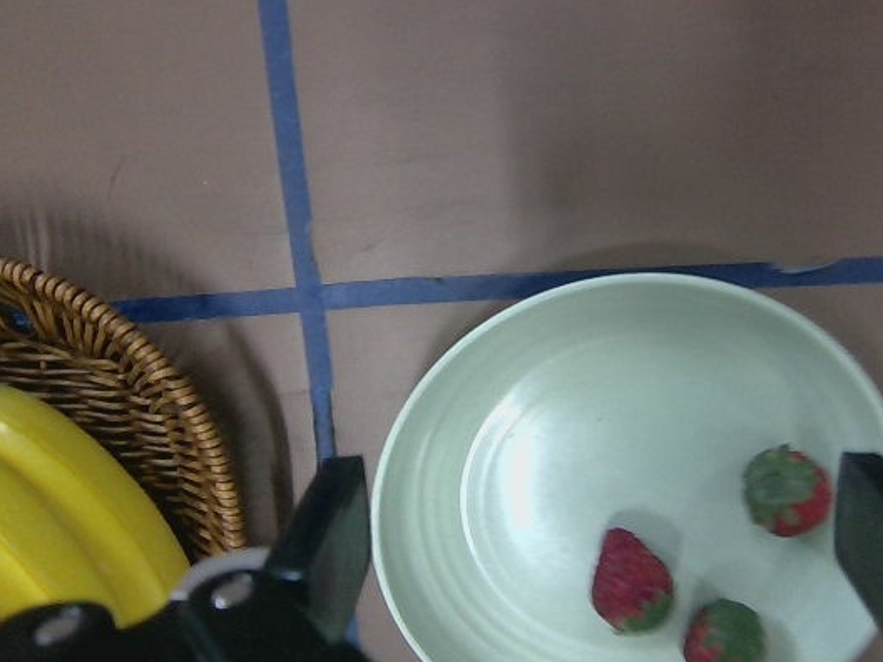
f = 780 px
Does the strawberry at [632, 579] have a width larger than 70 mm?
no
